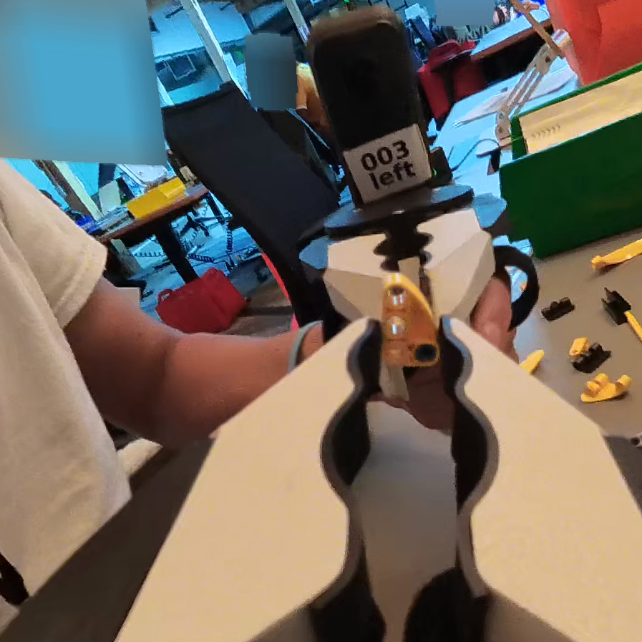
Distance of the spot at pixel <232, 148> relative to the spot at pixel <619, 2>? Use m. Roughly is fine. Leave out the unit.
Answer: 0.80
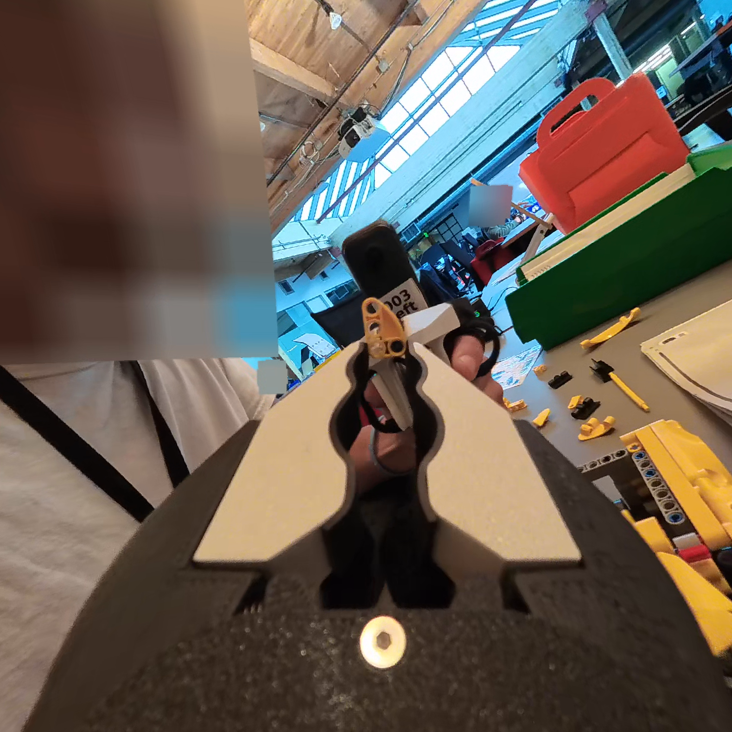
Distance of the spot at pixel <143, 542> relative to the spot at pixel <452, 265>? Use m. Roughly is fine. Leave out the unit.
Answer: 5.14
